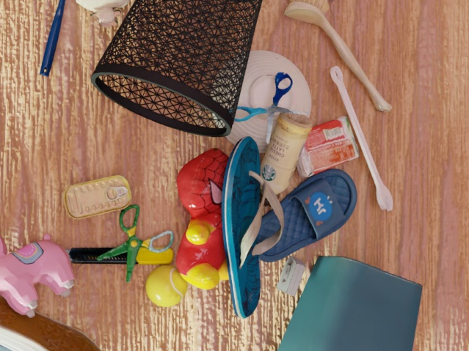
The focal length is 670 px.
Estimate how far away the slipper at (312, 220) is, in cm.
113.7
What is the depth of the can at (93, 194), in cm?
104.3
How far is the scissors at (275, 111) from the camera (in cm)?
105.2
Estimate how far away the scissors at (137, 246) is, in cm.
106.8
